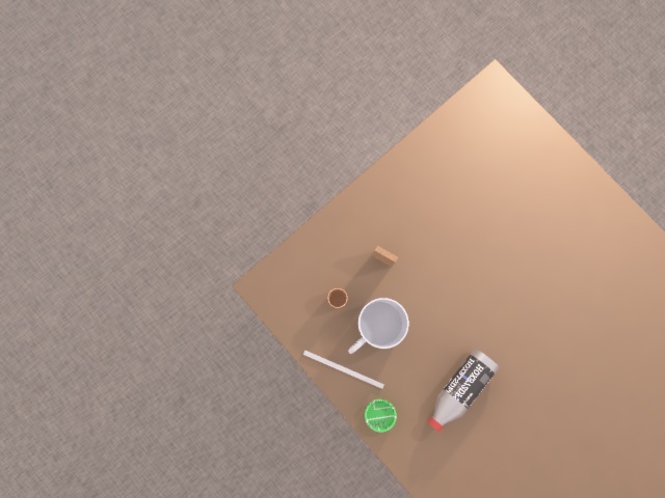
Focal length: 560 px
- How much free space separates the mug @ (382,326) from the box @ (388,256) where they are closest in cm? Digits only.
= 7
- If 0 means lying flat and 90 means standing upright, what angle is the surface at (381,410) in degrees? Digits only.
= 0
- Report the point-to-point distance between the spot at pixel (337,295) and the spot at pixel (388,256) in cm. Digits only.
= 14
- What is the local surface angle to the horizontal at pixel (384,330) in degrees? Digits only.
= 0
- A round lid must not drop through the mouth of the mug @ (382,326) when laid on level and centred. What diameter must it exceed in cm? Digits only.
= 9
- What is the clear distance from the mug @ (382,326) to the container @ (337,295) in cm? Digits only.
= 3
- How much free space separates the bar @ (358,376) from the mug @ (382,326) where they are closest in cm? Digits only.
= 4
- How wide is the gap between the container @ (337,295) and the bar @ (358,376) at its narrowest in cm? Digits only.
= 10
